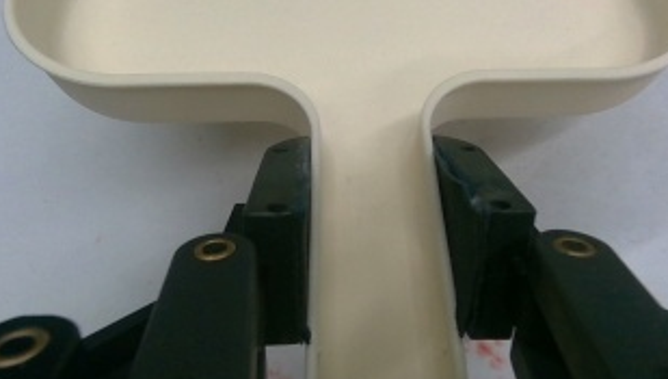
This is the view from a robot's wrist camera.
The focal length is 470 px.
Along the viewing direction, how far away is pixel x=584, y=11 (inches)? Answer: approx. 5.0 in
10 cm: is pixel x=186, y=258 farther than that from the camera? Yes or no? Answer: no
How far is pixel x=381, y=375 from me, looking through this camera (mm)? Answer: approx. 88 mm
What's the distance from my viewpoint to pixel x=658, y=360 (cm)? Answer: approx. 5.1 cm
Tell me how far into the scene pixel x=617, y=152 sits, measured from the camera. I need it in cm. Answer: approx. 16.1 cm
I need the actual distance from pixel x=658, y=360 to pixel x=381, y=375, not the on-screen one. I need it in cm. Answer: approx. 4.9 cm
